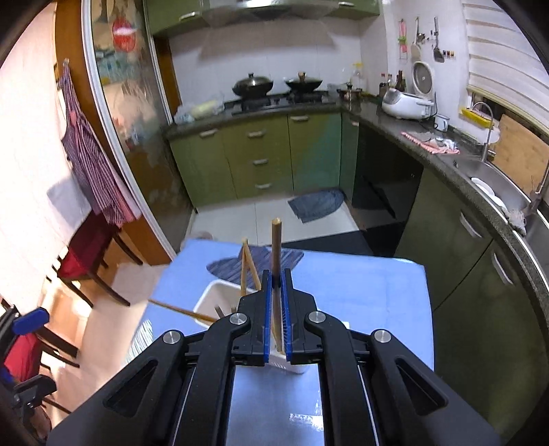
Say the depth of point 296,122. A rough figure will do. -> 1352 millimetres
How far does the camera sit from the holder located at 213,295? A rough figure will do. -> 254 millimetres
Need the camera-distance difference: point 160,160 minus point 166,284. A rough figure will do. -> 811 millimetres
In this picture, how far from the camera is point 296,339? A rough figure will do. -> 71 millimetres
